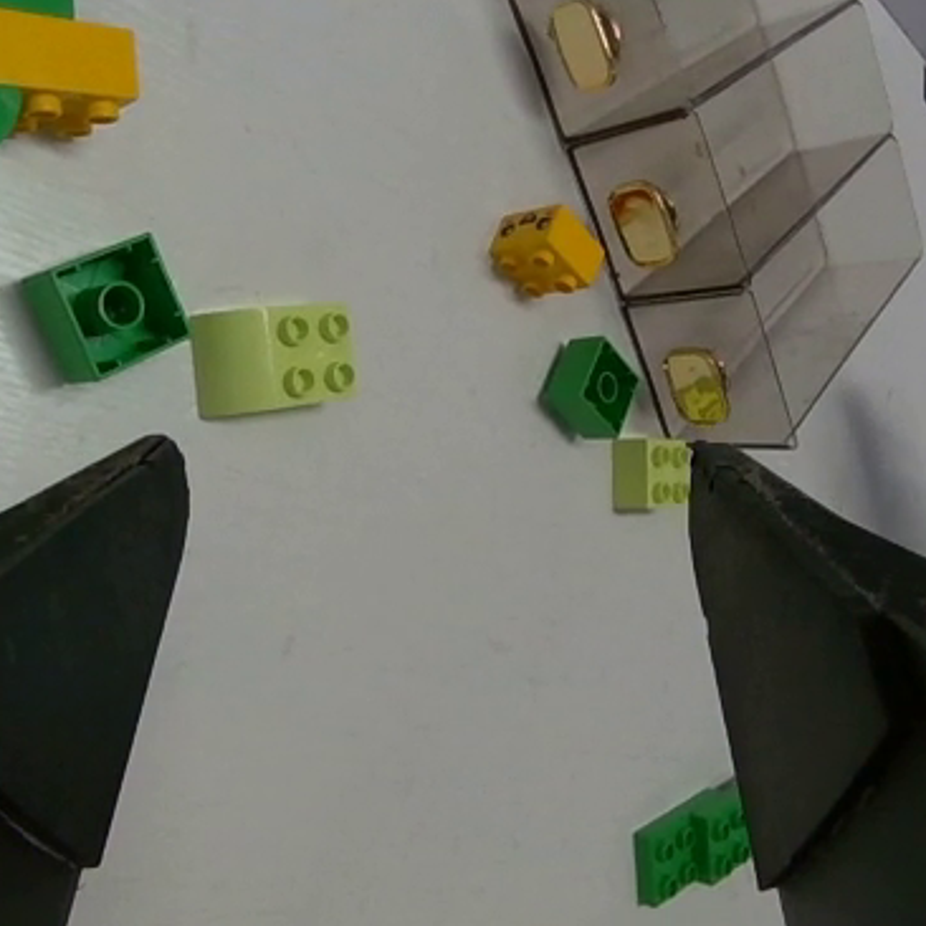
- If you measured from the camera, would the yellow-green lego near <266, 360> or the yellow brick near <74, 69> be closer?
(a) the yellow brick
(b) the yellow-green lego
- (a) the yellow brick
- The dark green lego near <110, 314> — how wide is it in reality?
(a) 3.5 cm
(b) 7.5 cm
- (a) 3.5 cm
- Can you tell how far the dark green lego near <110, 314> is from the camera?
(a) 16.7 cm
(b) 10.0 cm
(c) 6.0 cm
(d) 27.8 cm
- (d) 27.8 cm
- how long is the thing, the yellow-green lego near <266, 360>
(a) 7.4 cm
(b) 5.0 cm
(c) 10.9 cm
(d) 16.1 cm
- (b) 5.0 cm
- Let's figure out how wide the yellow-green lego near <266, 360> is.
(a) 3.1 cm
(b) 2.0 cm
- (a) 3.1 cm
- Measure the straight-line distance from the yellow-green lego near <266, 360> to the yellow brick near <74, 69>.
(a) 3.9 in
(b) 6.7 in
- (a) 3.9 in
